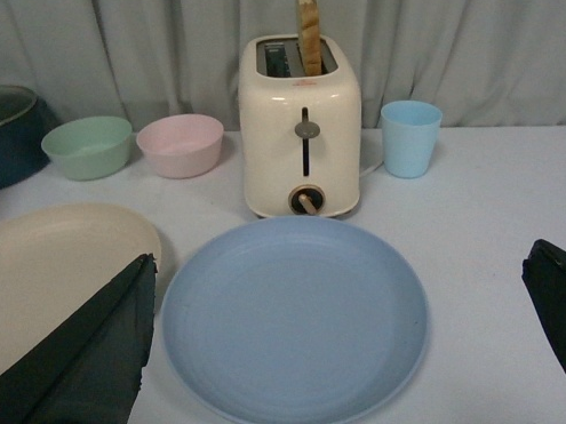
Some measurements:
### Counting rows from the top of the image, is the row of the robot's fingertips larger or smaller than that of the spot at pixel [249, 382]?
Smaller.

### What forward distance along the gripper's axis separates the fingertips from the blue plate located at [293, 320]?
20.2 centimeters.

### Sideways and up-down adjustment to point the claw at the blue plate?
0.2 centimeters to the left, 26.1 centimeters down.

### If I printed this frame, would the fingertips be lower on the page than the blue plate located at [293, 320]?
No.

